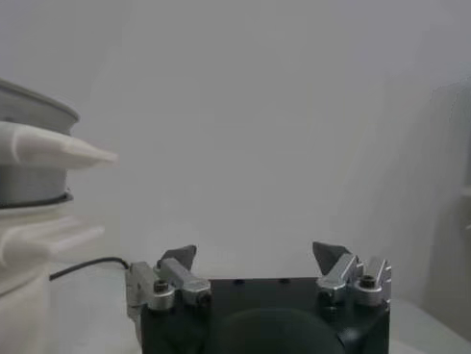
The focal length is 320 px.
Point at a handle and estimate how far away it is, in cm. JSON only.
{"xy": [17, 144], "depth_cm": 17.3}
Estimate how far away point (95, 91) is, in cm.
54.8
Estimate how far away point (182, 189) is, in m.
0.563
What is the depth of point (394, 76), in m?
0.591
